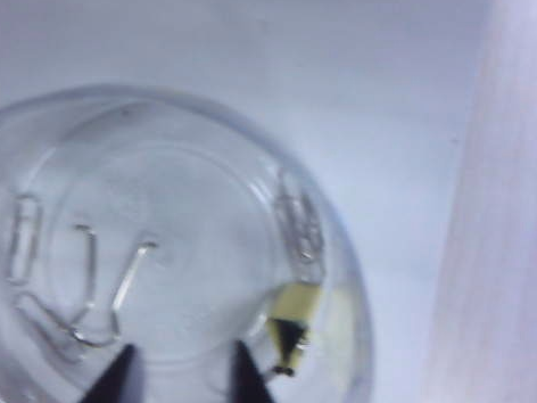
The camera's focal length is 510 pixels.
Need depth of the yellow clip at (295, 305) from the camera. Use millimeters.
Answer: 145 mm
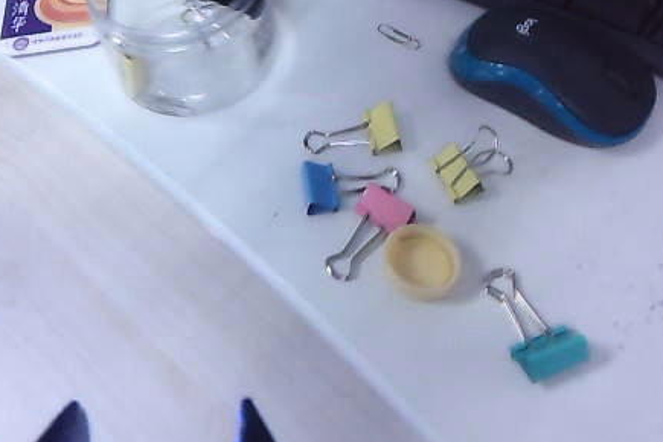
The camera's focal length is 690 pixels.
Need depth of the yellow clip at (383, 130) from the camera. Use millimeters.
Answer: 357 mm
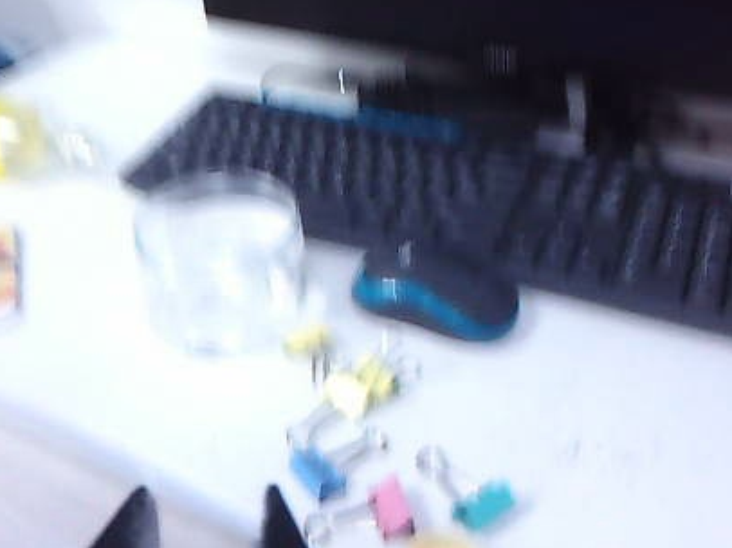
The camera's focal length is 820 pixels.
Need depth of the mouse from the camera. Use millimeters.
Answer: 462 mm
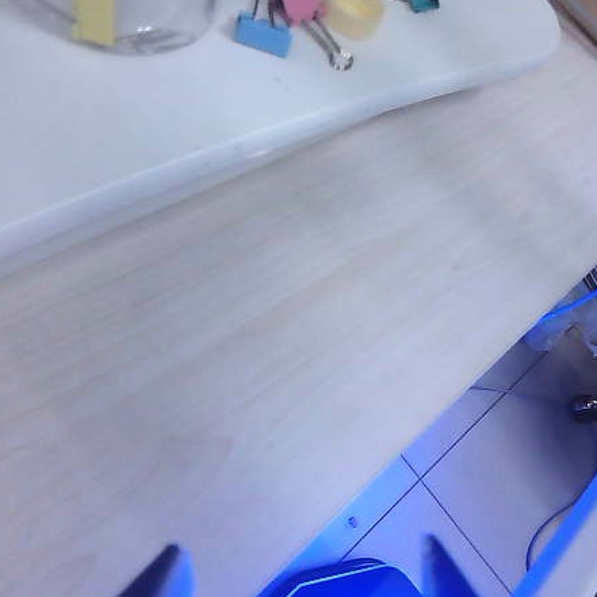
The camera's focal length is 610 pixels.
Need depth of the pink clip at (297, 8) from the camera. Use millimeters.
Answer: 315 mm
